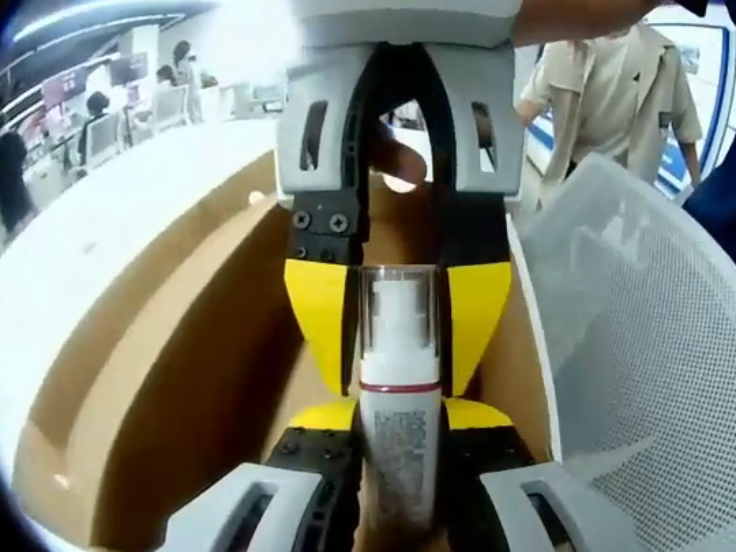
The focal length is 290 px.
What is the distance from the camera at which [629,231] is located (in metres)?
0.195

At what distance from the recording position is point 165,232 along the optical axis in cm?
23.8

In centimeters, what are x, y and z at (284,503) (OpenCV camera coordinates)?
(-2.1, 5.0, 4.8)

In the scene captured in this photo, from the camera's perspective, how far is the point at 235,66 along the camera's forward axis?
3.502 m

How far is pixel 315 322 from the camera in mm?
86

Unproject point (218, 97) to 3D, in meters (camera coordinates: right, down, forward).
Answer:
(-2.249, -2.530, 3.166)

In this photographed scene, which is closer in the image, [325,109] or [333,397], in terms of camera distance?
[325,109]

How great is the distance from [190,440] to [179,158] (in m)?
0.668

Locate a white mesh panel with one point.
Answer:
(664,371)

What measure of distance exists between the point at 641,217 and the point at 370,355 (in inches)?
11.52

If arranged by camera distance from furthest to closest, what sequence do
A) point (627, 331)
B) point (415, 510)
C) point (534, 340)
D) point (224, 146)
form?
point (224, 146)
point (627, 331)
point (534, 340)
point (415, 510)

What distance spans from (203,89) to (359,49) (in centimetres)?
431.7

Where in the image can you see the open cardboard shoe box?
(147, 398)

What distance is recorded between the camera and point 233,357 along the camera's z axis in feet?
0.489

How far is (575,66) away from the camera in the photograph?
1.660 feet

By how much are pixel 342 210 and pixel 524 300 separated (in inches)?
3.95

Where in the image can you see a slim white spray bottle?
(400, 425)

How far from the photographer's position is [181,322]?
10.8cm

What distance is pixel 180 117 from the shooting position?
2210 millimetres

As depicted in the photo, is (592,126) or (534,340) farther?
(592,126)
